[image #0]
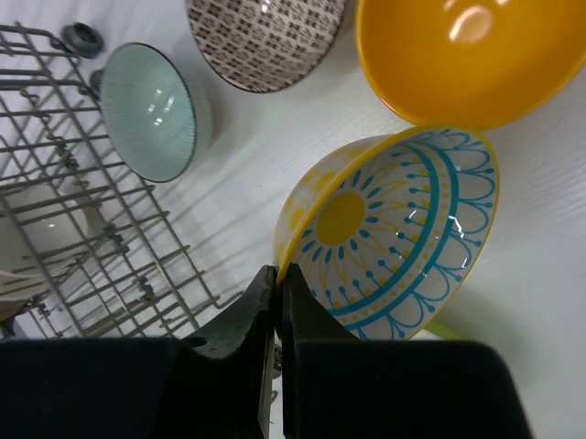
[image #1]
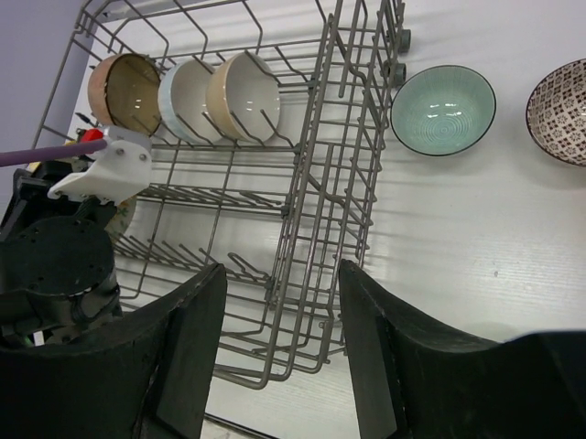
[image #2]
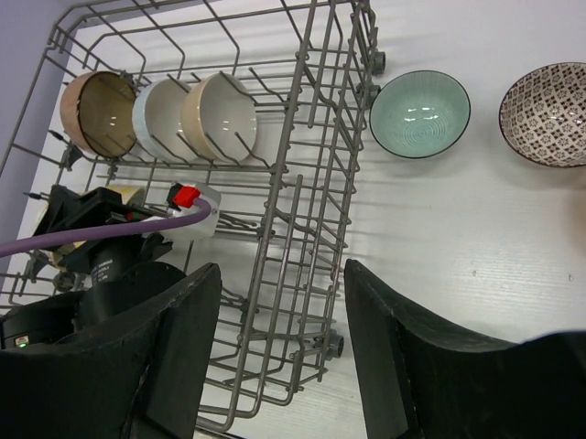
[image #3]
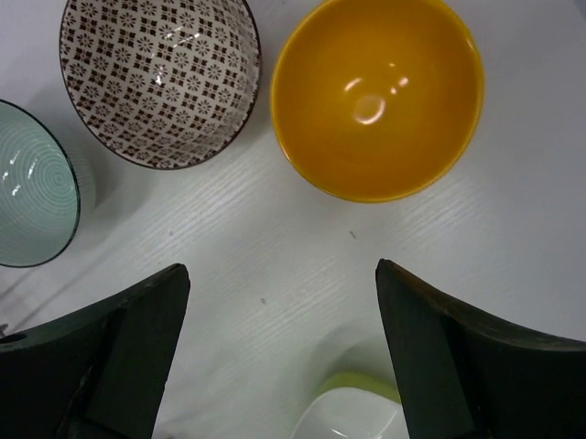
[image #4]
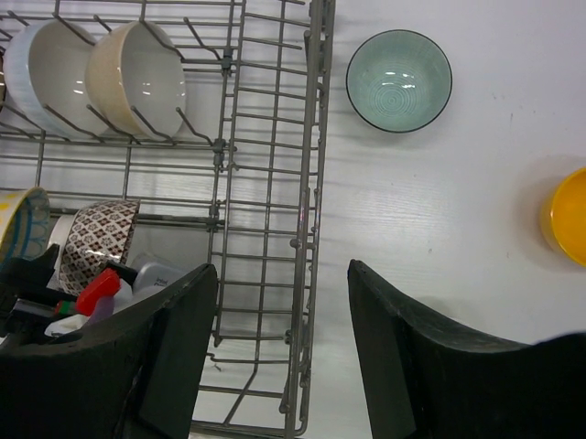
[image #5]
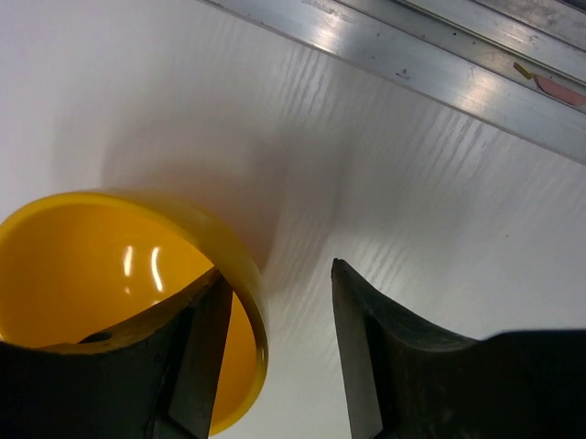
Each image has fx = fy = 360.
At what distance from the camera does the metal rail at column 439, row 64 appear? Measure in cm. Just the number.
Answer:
14.3
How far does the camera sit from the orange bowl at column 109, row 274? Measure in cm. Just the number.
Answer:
17.2
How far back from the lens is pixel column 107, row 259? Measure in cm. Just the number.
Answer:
16.9
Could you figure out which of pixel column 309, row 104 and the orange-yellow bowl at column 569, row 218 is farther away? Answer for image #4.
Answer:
orange-yellow bowl at column 569, row 218
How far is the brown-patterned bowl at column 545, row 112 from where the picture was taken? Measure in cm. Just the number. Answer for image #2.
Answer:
40.1
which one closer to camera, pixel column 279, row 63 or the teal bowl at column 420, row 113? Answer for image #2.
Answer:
teal bowl at column 420, row 113
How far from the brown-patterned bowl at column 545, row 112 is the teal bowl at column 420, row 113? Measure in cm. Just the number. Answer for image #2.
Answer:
13.3
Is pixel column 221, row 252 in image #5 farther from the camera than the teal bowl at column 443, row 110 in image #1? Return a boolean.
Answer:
false
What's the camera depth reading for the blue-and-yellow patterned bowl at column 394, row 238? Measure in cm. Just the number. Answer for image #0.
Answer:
20.4
